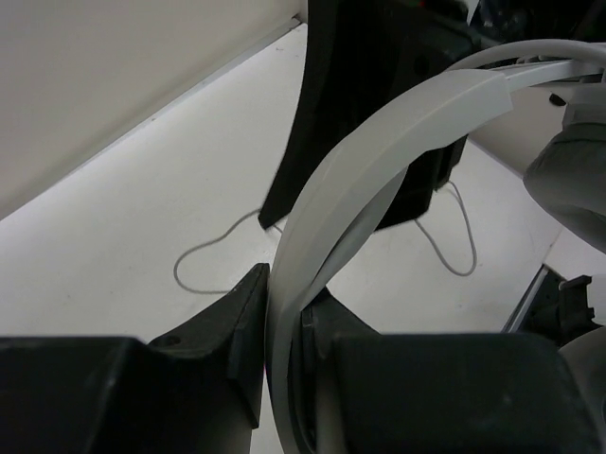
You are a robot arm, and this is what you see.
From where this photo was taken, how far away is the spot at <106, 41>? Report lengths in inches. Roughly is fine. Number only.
21
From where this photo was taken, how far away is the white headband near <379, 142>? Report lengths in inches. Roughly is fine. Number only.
4
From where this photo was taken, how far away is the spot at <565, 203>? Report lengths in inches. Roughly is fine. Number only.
5
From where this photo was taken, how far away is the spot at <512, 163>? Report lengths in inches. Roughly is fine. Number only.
30
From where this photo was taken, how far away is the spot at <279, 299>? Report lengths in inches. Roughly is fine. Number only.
4
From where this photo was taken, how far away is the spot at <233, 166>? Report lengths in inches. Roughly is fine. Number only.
26
